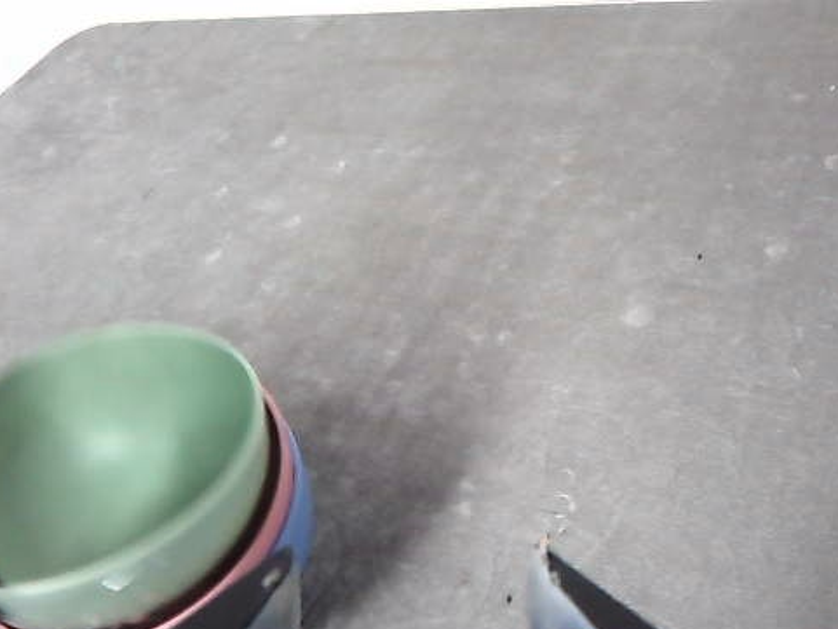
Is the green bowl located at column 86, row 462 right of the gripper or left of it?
The side of the gripper that the green bowl located at column 86, row 462 is on is the left.
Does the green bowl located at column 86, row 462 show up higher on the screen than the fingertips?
Yes.
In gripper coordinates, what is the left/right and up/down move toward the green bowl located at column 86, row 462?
The in-plane displacement from the gripper axis to the green bowl located at column 86, row 462 amounts to 157 mm to the left and 86 mm down.
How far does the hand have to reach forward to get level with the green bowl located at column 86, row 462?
The green bowl located at column 86, row 462 lies ahead of the gripper tips, along the gripper axis, by 230 mm.
